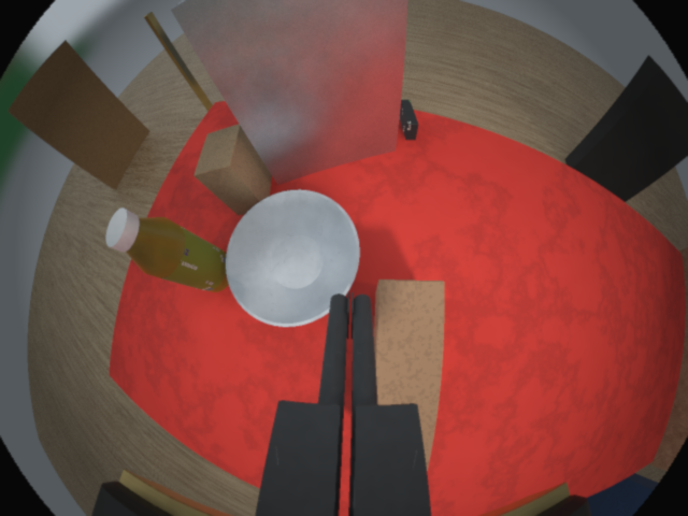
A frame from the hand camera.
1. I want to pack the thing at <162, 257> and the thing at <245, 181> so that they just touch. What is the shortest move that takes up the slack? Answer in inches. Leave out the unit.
1.8
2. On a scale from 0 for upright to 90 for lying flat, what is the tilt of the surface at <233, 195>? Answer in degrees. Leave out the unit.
0
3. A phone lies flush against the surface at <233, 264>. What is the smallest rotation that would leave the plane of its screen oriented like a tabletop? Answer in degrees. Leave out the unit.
46
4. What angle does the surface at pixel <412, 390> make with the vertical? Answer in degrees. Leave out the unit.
90
